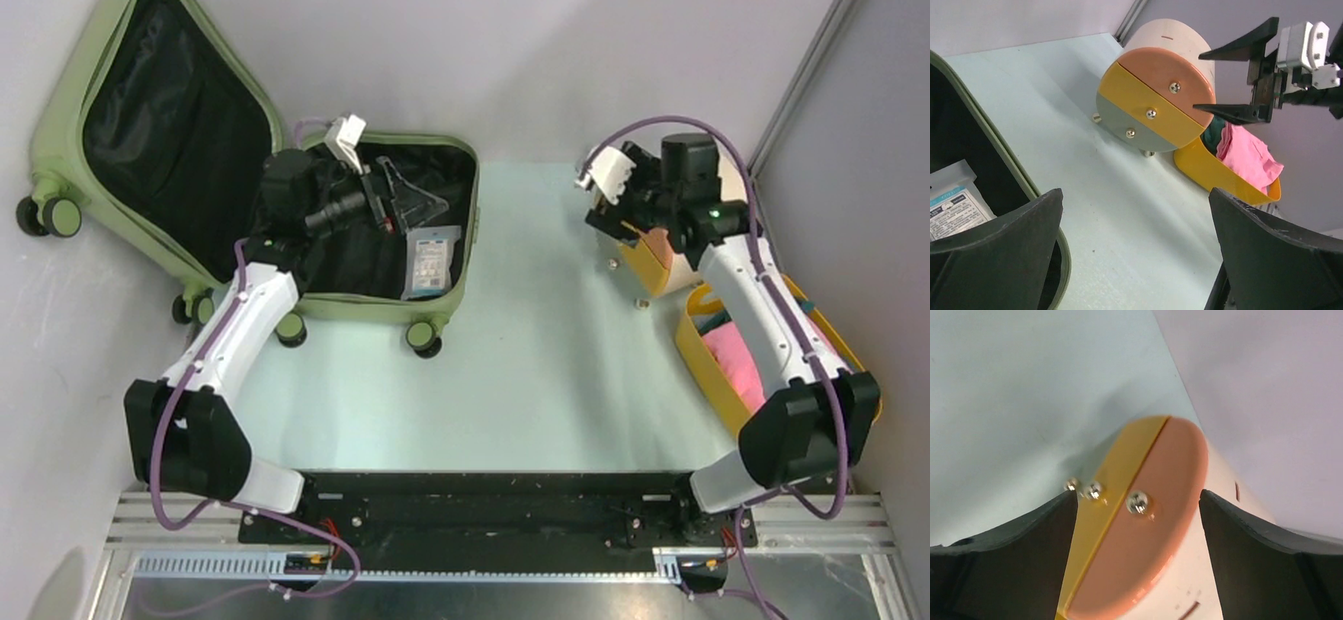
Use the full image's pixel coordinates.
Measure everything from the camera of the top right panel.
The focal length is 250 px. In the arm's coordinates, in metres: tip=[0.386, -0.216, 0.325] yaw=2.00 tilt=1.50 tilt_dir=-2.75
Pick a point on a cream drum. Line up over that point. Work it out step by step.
Cream drum: at (1155, 110)
Where the gripper would land: (1024, 273)
Error right in the picture ~ 0.149 m
Error up in the picture ~ 0.292 m
Picture right, in the arm's axes = (cos(yaw), sin(yaw)) = (cos(2.00), sin(2.00)) = (-0.416, 0.909)
Picture up, in the arm's axes = (-sin(yaw), cos(yaw)) = (-0.909, -0.416)
Move = error right * picture right + error up * picture up = 0.149 * (-0.416, 0.909) + 0.292 * (-0.909, -0.416) = (-0.327, 0.014) m
New position = tip + move = (0.386, -0.216) + (-0.327, 0.014) = (0.059, -0.202) m
Distance to move = sqrt((-0.327)**2 + 0.014**2) = 0.327 m
Already lined up (within 0.02 m)? 0.327 >= 0.02, so no
